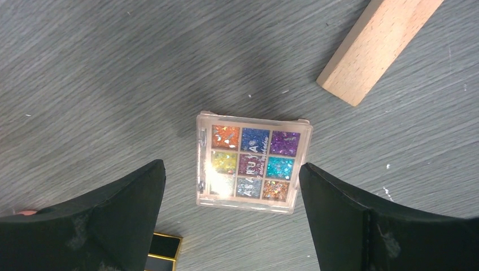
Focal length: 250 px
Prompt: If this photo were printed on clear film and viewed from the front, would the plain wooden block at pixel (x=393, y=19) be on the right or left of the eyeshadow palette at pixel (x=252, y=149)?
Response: Right.

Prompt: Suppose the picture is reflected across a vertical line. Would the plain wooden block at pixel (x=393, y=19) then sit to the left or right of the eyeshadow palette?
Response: Left.

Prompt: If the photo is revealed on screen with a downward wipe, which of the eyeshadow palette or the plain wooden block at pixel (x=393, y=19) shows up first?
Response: The plain wooden block.

